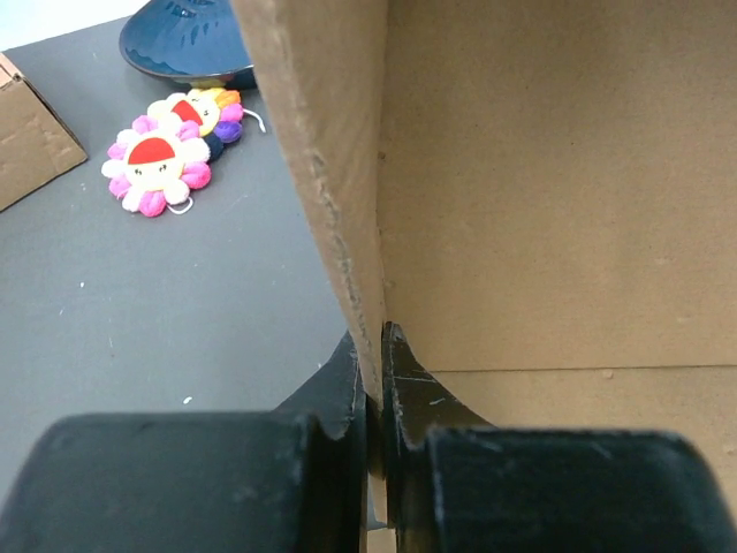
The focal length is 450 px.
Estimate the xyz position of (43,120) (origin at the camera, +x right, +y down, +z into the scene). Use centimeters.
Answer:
(-21.3, -10.1, 28.6)

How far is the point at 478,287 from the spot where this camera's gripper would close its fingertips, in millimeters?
38

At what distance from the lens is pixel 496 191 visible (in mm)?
130

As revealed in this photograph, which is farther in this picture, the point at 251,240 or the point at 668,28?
the point at 251,240

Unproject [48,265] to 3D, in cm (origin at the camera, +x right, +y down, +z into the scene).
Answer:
(-19.4, -0.7, 26.5)

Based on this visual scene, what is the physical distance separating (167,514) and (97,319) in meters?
0.249

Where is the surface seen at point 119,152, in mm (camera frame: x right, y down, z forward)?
(-160, -78, 280)

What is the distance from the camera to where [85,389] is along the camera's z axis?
0.217m

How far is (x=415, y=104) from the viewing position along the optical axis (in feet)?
0.375

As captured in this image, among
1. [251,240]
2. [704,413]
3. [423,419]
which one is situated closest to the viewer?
[423,419]

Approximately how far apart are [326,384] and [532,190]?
0.265 feet

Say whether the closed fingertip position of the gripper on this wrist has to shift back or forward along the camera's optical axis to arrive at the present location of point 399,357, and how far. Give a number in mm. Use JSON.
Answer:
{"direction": "back", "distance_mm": 38}

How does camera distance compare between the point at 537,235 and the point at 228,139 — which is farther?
the point at 228,139

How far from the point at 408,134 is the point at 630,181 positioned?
0.064 m

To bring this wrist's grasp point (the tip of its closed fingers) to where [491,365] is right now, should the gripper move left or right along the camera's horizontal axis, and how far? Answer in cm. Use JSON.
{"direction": "right", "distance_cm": 4.6}

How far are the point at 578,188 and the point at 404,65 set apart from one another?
0.060m

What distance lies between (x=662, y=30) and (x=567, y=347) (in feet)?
0.359

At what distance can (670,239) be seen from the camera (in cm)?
13.7

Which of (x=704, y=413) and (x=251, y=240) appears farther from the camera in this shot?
(x=251, y=240)

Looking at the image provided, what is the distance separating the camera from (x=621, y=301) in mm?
155

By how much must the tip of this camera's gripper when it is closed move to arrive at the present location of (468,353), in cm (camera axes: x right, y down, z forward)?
(3.6, 1.1, 2.8)

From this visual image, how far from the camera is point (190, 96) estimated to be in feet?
1.022

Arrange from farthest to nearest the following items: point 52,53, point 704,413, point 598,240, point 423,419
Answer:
1. point 52,53
2. point 704,413
3. point 598,240
4. point 423,419

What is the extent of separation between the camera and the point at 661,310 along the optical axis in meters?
0.157

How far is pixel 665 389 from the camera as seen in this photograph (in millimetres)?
175

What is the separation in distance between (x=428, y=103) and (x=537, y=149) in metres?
0.032

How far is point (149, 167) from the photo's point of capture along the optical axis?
0.273m
